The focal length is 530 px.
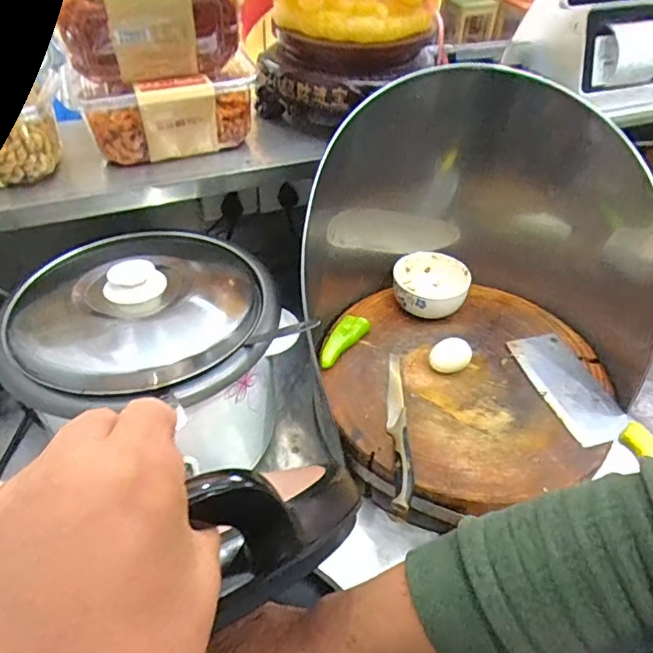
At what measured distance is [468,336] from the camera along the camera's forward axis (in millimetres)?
736

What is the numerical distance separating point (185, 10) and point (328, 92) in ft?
0.57

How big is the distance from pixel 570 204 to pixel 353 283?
1.569 feet

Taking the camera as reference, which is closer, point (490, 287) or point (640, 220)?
point (490, 287)

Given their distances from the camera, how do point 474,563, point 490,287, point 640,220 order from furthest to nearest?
1. point 640,220
2. point 490,287
3. point 474,563

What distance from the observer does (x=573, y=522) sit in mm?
311

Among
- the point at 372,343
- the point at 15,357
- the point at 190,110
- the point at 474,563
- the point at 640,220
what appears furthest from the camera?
the point at 640,220

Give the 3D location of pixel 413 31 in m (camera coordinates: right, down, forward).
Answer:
(0.103, -0.348, 0.629)

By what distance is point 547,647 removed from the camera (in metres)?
0.31

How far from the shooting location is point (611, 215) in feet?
3.34

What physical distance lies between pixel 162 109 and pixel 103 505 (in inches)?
20.12

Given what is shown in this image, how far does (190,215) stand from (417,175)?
357 mm

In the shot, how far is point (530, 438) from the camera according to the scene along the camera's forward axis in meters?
0.61

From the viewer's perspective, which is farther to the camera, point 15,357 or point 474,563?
point 15,357

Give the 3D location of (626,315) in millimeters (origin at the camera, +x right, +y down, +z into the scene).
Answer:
(436, -16, 775)

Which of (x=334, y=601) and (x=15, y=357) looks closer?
(x=334, y=601)

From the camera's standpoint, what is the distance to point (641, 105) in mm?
781

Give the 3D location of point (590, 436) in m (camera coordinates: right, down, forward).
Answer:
(0.304, 0.127, 0.615)

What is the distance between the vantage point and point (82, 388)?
453 mm

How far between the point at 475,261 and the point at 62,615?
780mm

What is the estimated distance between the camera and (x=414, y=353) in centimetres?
71.4

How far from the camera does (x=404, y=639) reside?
344 mm

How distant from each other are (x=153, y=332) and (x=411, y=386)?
12.42 inches
